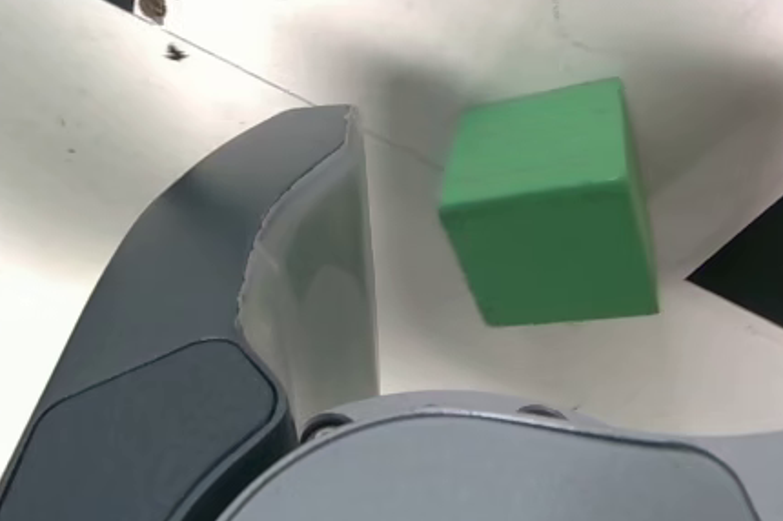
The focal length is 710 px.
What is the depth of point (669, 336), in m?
0.21
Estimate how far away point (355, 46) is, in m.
0.18
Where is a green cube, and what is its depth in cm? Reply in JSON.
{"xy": [543, 212], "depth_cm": 14.6}
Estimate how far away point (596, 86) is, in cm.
16.7
